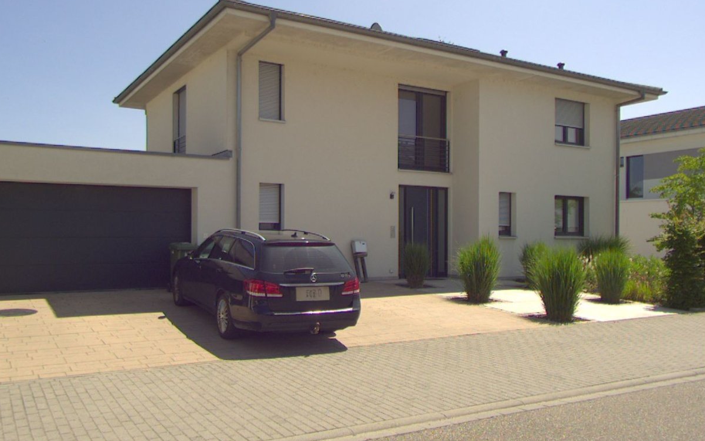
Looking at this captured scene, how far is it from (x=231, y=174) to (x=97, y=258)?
357 cm

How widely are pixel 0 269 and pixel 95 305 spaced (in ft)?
8.35

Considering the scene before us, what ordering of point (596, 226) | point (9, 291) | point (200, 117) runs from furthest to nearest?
point (596, 226) > point (200, 117) > point (9, 291)

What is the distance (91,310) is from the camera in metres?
9.50

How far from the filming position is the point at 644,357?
801cm

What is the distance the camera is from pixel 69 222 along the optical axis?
11.7 meters

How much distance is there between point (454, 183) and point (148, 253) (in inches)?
355

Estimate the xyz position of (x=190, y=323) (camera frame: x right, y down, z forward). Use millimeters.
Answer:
(-2566, 1574, 8889)

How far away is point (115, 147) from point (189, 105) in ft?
12.2

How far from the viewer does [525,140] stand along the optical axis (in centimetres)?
1783

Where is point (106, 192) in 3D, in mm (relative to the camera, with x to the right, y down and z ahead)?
(-5380, -598, 12085)

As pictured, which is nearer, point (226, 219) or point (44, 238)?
point (44, 238)

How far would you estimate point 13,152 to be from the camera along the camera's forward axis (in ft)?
34.9

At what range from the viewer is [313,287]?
25.6 ft

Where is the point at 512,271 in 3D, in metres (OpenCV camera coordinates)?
(4.57, 1.43, 17.47)

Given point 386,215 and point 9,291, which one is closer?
point 9,291

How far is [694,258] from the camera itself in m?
13.6

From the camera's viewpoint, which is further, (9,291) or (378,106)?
(378,106)

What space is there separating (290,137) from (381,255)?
405 cm

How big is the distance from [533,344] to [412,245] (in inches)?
242

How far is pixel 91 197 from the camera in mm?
11905

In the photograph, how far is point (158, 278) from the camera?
41.8 feet

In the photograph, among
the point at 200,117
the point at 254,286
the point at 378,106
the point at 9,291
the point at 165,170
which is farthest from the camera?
the point at 378,106
